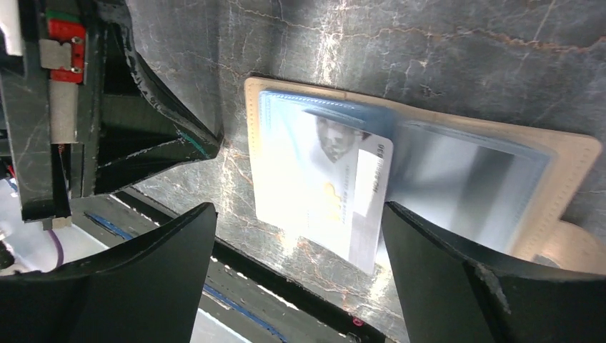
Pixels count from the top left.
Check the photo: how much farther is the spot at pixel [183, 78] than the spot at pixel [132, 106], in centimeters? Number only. 5.7
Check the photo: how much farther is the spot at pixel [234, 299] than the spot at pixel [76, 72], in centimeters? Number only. 23.1
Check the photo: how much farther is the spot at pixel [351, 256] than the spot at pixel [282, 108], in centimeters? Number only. 2.9
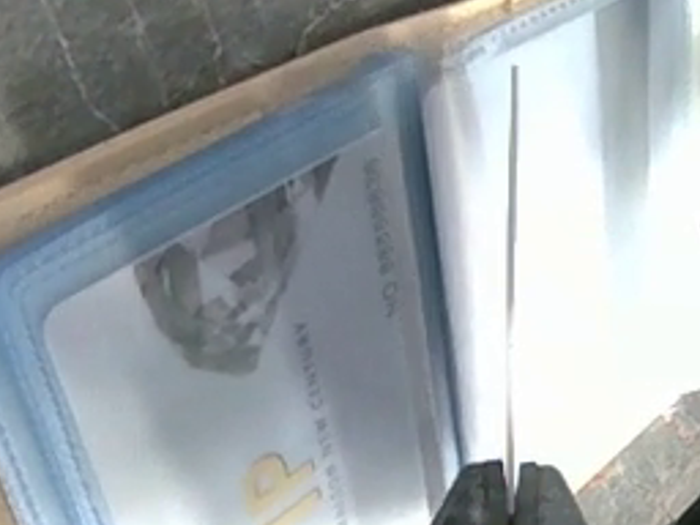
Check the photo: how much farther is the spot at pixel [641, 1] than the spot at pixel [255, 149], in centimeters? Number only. 4.0
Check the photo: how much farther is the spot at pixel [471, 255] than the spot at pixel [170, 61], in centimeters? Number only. 4.0
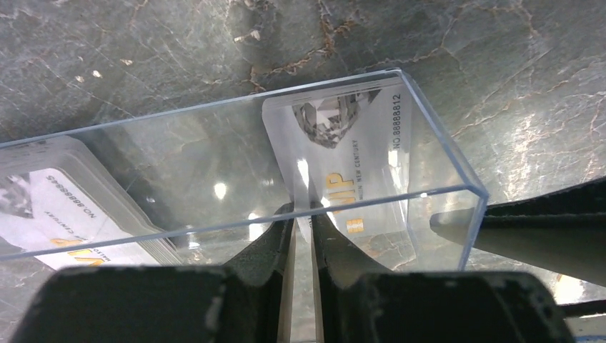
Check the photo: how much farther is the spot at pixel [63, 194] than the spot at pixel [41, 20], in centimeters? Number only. 2.1
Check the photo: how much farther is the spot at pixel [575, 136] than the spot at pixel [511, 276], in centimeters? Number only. 10.5
